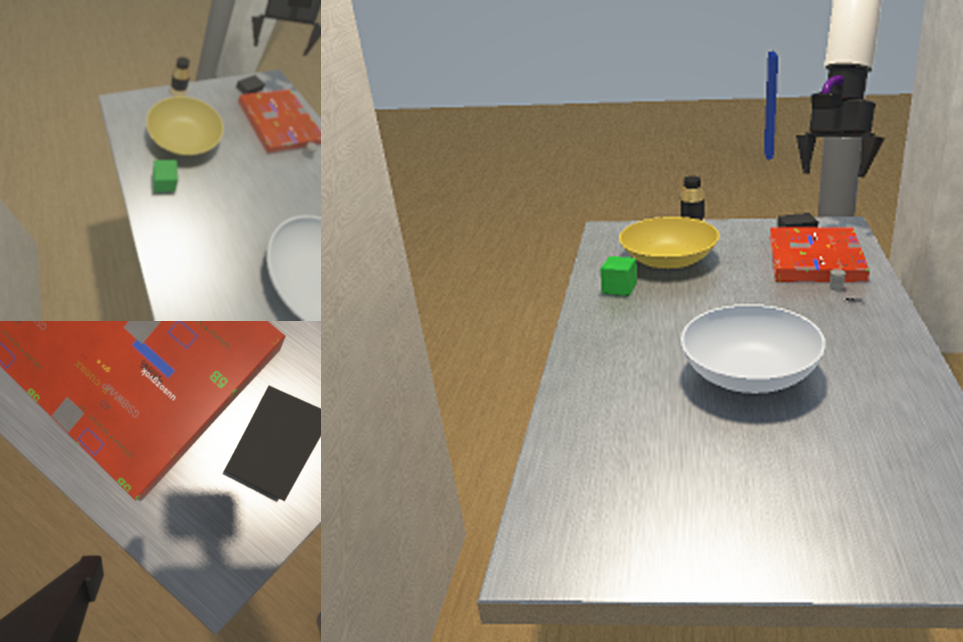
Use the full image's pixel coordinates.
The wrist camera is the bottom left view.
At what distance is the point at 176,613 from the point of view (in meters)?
1.037

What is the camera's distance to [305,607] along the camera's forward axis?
3.080ft

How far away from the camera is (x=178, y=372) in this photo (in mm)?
189

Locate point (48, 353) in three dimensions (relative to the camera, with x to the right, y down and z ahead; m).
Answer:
(-0.078, -0.089, 0.209)

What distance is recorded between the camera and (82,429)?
0.204 meters

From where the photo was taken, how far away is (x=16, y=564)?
1.180 metres

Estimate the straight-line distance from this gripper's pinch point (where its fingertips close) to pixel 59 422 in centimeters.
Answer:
15.5

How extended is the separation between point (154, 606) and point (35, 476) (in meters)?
0.656

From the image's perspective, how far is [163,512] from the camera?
0.215m

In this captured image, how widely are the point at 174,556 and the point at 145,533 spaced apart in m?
0.027

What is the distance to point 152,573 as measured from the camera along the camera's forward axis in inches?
8.57

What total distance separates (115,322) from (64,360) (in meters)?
0.044

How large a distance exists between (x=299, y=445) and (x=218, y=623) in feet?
0.437

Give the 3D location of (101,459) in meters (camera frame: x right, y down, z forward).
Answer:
(-0.040, -0.015, 0.202)

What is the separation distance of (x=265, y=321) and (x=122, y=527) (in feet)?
0.544

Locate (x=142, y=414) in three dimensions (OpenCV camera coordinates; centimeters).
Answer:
(-1.2, -4.4, 19.4)

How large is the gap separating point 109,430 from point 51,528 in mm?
1039

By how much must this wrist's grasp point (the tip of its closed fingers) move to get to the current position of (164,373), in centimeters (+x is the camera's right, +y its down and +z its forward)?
(-2.8, -10.1, 7.6)

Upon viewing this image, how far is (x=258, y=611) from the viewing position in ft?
3.192

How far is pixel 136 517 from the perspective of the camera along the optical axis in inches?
8.66
